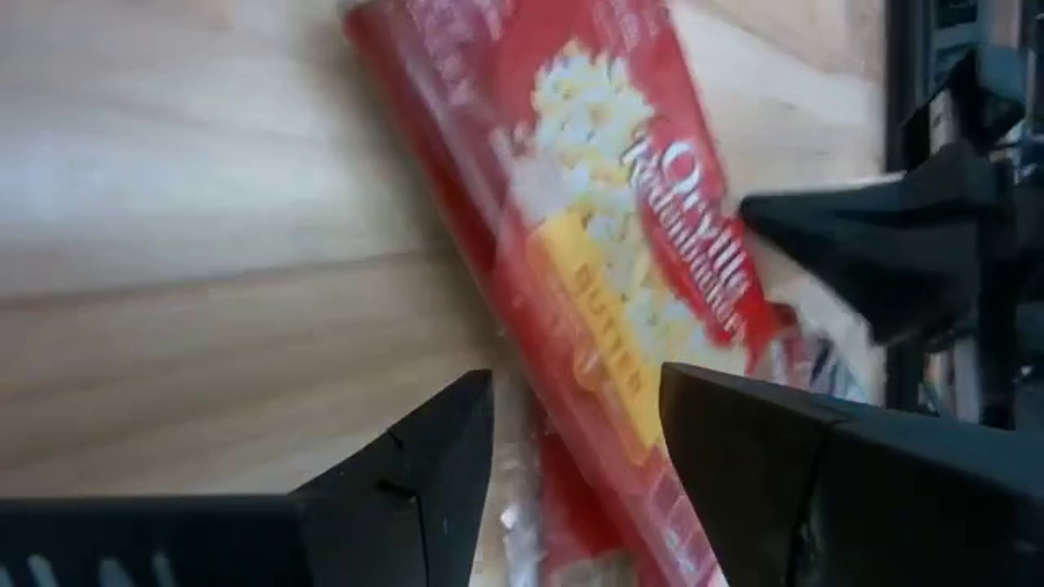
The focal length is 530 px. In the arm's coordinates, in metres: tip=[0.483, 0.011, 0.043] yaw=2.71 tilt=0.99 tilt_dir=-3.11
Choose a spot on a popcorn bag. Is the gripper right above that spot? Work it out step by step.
Popcorn bag: pixel (539, 87)
Spot straight below the gripper: (560, 389)
Offset right in the image ≈ -0.004 m
Offset up in the image ≈ 0.064 m
Image right, in the arm's axes = (cos(yaw), sin(yaw)) = (cos(2.71), sin(2.71)) = (-0.908, 0.418)
Image up, in the arm's axes = (-sin(yaw), cos(yaw)) = (-0.418, -0.908)
Move = offset right × image right + offset up × image up = -0.004 × (-0.908, 0.418) + 0.064 × (-0.418, -0.908) = (-0.023, -0.060) m
New position = tip + move = (0.483, 0.011) + (-0.023, -0.060) = (0.460, -0.049) m
Distance to move = √((-0.023)² + (-0.060)²) = 0.064 m
Lined up (within 0.02 m)? 0.064 ≥ 0.02, so no
